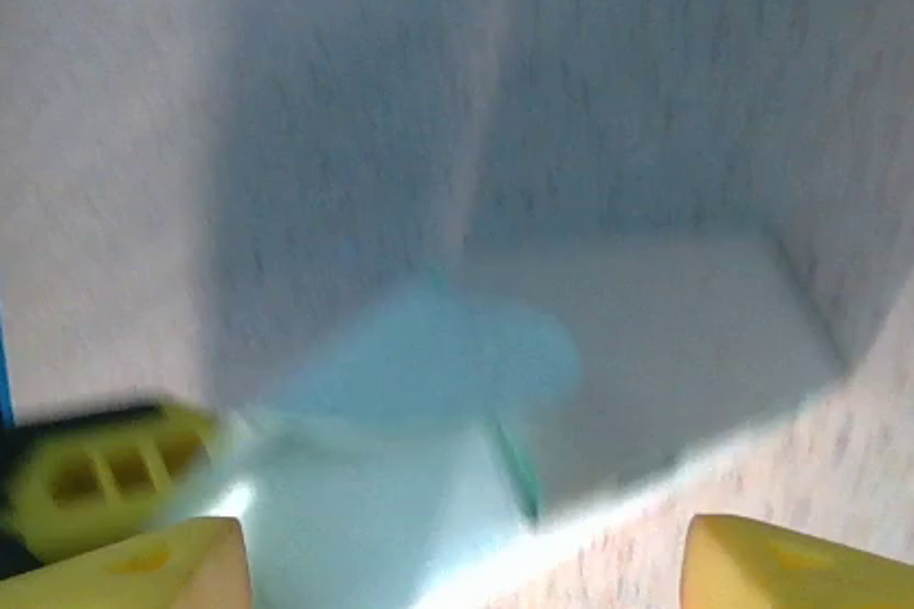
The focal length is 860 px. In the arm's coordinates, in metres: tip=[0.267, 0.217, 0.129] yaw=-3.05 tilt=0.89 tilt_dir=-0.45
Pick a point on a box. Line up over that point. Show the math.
Box: pixel (669, 346)
Going straight down, the gripper lands at: (903, 386)
Offset right in the picture ≈ -0.020 m
Offset up in the picture ≈ 0.013 m
Picture right, in the arm's axes = (cos(yaw), sin(yaw)) = (cos(-3.05), sin(-3.05)) = (-0.996, -0.091)
Picture up, in the arm's axes = (-sin(yaw), cos(yaw)) = (0.091, -0.996)
Move = offset right × picture right + offset up × picture up = -0.020 × (-0.996, -0.091) + 0.013 × (0.091, -0.996) = (0.021, -0.011) m
New position = tip + move = (0.267, 0.217) + (0.021, -0.011) = (0.288, 0.206) m
Length of the move = √(0.021² + (-0.011)²) = 0.024 m
Lined up already (within 0.02 m)? 0.024 ≥ 0.02, so no
